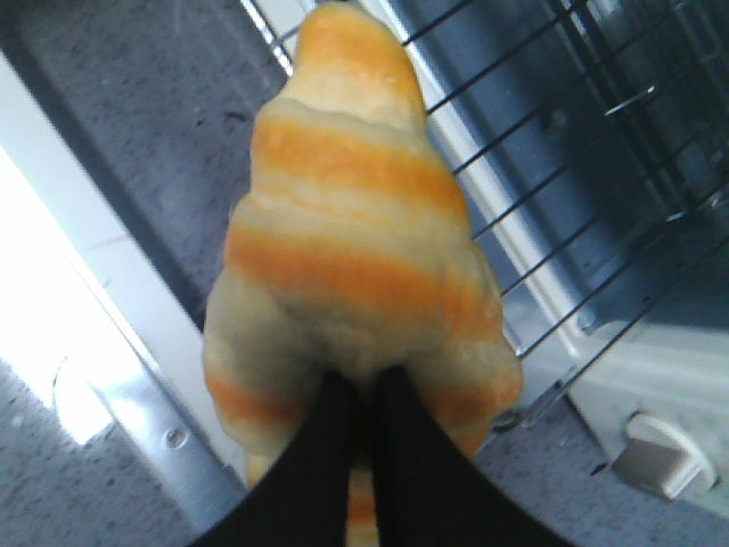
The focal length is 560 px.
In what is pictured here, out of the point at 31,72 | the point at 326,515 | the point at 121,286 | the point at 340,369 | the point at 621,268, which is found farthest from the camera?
the point at 621,268

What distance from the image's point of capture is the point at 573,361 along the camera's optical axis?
0.252 metres

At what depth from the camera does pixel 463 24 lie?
0.242 m

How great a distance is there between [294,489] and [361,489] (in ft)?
0.142

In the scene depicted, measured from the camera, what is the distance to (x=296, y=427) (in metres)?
0.115

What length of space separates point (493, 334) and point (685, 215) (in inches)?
7.48

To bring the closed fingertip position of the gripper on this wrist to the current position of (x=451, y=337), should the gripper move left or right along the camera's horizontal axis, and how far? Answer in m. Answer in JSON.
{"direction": "right", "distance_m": 0.017}

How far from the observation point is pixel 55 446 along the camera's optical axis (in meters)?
0.222

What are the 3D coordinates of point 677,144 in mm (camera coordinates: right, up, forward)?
(152, 58, 277)

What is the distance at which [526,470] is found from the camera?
0.291m

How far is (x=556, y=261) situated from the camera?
0.824ft

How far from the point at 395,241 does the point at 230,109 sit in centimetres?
16.4

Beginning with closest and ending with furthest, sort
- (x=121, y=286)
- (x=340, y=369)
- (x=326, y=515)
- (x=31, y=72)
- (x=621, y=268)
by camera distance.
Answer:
1. (x=326, y=515)
2. (x=340, y=369)
3. (x=121, y=286)
4. (x=31, y=72)
5. (x=621, y=268)

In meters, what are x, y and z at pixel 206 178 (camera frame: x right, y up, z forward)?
(-0.071, 0.036, 0.244)

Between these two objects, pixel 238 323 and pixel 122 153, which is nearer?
pixel 238 323

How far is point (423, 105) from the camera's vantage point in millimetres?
136

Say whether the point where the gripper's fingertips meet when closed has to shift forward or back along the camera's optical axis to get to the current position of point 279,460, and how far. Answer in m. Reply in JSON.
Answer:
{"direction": "back", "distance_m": 0.036}

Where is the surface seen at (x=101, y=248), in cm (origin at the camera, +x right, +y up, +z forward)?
(-9.5, 0.5, 20.1)

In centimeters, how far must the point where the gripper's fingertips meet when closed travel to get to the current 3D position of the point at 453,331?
2.5

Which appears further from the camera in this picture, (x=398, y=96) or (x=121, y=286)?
(x=121, y=286)

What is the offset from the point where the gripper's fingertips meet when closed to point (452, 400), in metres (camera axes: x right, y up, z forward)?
(0.018, 0.001, 0.005)

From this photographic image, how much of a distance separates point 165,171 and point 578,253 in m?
0.187

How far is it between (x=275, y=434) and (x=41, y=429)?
0.503 feet

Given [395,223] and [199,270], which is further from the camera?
[199,270]

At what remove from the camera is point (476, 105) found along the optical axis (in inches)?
9.54

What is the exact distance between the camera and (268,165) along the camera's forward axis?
0.122 m
